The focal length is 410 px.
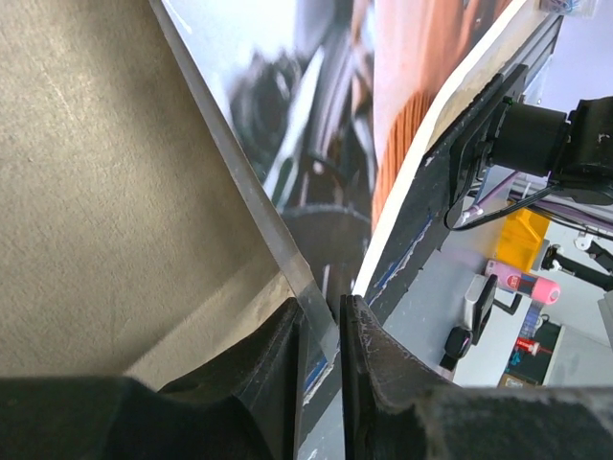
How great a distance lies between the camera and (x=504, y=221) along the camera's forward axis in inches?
30.72

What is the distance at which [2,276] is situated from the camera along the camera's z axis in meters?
0.094

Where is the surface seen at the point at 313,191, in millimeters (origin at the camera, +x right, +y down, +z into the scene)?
(3, -16, 169)

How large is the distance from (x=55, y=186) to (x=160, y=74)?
1.42 inches

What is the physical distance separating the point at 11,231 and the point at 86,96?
0.107 ft

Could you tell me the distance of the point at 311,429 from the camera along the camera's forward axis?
0.272 m

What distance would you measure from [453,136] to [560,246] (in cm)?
122.1

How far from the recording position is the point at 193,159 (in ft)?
0.406

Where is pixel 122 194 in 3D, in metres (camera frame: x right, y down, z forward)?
(-0.046, -0.009, 0.109)

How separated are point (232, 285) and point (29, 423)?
0.127 m

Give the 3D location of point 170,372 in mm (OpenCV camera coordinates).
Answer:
(-47, 50, 149)

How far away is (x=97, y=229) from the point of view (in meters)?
0.107

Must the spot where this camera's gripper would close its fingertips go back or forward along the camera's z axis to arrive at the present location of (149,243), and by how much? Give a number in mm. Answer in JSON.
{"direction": "back", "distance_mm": 26}

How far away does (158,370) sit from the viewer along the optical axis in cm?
14.4

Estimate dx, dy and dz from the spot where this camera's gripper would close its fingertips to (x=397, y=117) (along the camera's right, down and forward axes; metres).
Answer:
(0.040, -0.085, 0.063)

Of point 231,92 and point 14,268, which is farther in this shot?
point 231,92

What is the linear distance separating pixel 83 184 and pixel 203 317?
69mm

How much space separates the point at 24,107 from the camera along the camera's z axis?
3.39 inches

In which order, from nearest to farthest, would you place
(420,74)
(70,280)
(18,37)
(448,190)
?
(18,37)
(70,280)
(420,74)
(448,190)

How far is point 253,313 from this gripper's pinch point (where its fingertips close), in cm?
4.3

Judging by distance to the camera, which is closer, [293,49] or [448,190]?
[293,49]

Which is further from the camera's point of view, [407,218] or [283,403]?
[407,218]

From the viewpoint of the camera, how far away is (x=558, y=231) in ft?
4.133

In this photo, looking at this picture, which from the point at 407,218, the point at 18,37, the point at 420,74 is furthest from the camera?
the point at 407,218

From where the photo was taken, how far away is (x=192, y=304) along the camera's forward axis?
145 mm

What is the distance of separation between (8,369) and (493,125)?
15.00 inches

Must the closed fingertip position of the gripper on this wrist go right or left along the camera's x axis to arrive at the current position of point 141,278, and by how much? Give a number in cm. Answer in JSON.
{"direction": "left", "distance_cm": 5.4}
